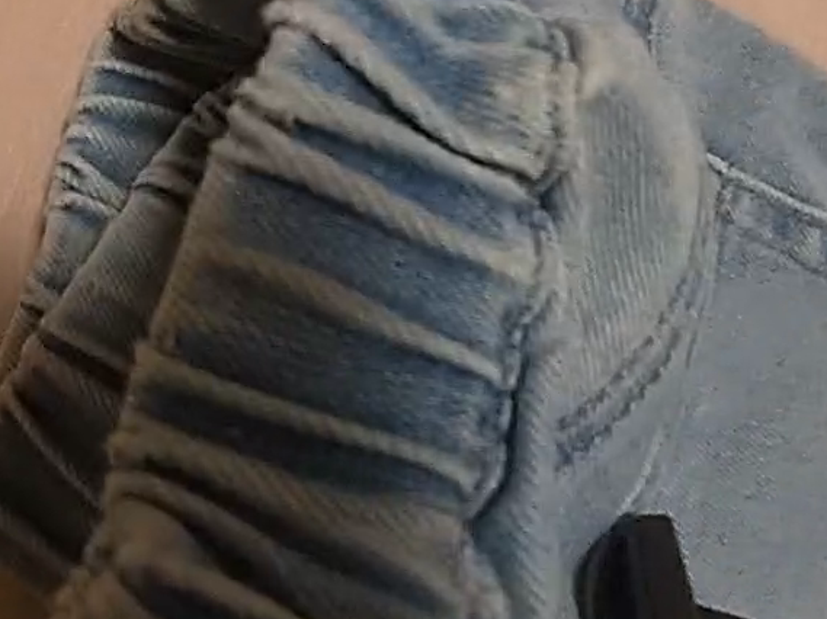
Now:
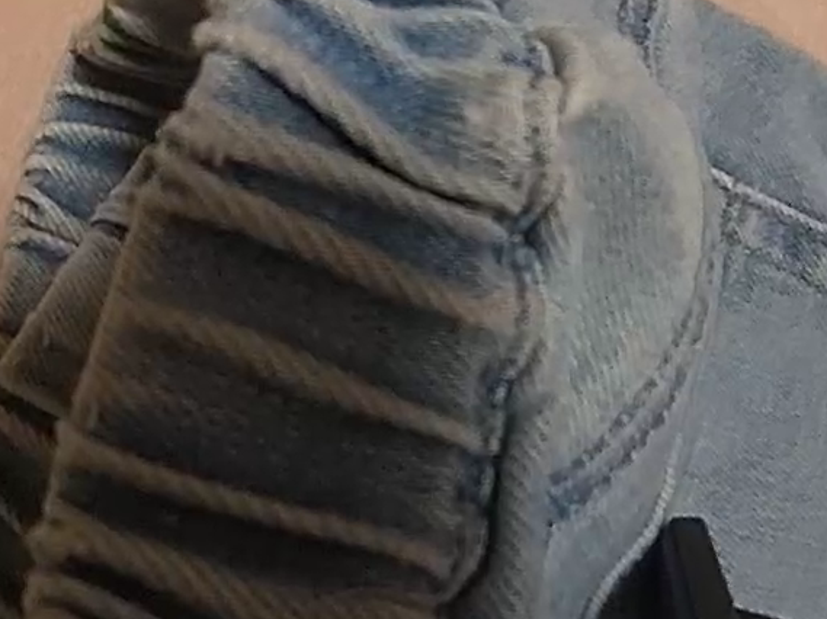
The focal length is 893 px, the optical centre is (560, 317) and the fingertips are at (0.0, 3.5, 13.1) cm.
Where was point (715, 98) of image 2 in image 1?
[712, 88]
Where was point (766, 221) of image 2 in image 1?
[757, 204]
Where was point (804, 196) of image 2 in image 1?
[791, 181]
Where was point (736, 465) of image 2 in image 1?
[737, 429]
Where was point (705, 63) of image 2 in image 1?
[703, 56]
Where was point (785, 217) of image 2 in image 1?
[774, 200]
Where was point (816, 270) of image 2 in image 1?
[802, 249]
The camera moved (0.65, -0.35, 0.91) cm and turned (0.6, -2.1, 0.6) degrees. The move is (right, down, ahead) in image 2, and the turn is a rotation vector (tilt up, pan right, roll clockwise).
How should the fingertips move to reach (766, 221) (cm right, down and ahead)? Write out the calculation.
In image 1: (757, 204)
Lens distortion: small
With the camera's turn undone = (757, 204) rotated by (-0.6, 2.1, -0.6) degrees = (790, 210)
Disparity in x = 790 - 766 = 24 px
Pixels from centre = 790 - 560 = 230 px
Depth = (focal length × move right - pixels from centre × move ahead) / disparity = (893 × 0.65 - 230 × 0.91) / 24 = (580.45 - 209.3) / 24 = 371.15 / 24 = 15.5 cm
Right of the camera = (x - centre x) × depth / focal length = (766 - 560) × 15.5 / 893 = 3.6 cm
Down from the camera = (y - centre y) × depth / focal length = (221 - 317) × 15.5 / 893 = -1.7 cm
Offset = (right, down, depth) - fingertips = (3.6, -1.7, 15.5) - (0.0, 3.5, 13.1) = (3.6, -5.2, 2.4) cm
Would the fingertips close on that exact spot? no
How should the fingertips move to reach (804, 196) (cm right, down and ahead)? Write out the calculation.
In image 1: (791, 181)
Lens distortion: small
With the camera's turn undone = (791, 181) rotated by (-0.6, 2.1, -0.6) degrees = (824, 187)
Disparity in x = 824 - 804 = 20 px
Pixels from centre = 824 - 560 = 264 px
Depth = (focal length × move right - pixels from centre × move ahead) / disparity = (893 × 0.65 - 264 × 0.91) / 20 = (580.45 - 240.24) / 20 = 340.21 / 20 = 17.0 cm
Right of the camera ≈ 4.8 cm
Down from the camera ≈ -2.4 cm
Offset = (right, down, depth) - fingertips = (4.8, -2.4, 17.0) - (0.0, 3.5, 13.1) = (4.8, -5.9, 3.9) cm
Would the fingertips close on that exact spot? no
